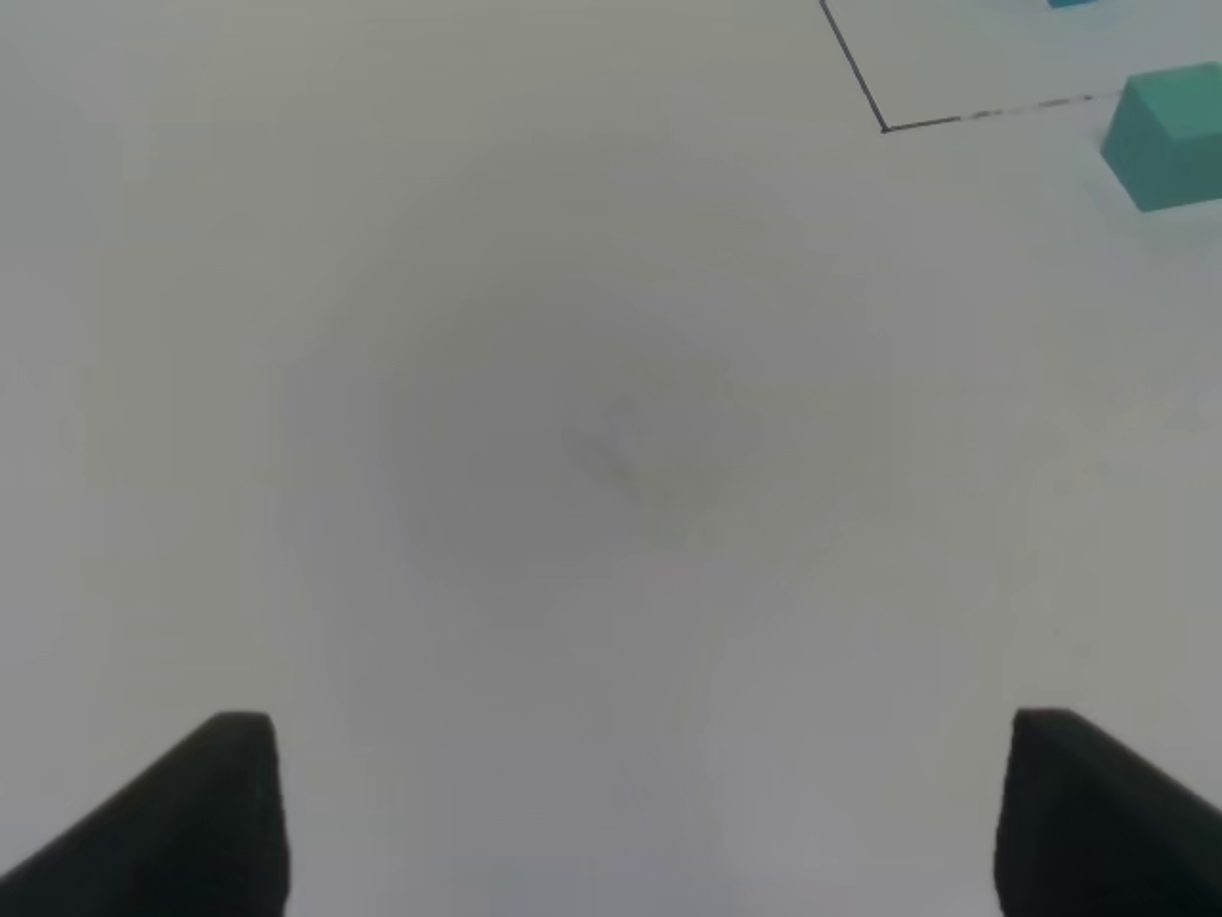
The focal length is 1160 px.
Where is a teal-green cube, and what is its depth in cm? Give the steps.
Pixel: (1165, 134)
Edge pixels: (1161, 71), (1161, 209)
Span in the image = 209 - 71 = 138 px
True span ~ 5.7 cm
Distance from the camera = focal length * true span / span in the image = 1160 * 5.7 / 138 = 47.9 cm
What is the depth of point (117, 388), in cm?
45.5
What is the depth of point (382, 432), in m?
0.44
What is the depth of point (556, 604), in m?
0.39
